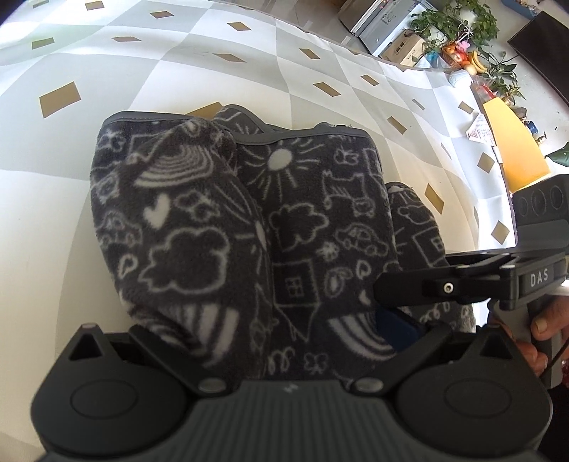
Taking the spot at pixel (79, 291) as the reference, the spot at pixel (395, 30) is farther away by 52 inches.
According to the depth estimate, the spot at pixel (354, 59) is 23 inches from the camera.
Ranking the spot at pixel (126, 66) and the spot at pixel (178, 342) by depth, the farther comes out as the spot at pixel (126, 66).
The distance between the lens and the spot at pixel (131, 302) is 3 inches.
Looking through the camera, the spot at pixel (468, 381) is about 2 inches away.
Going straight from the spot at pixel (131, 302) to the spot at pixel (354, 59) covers 30 inches.
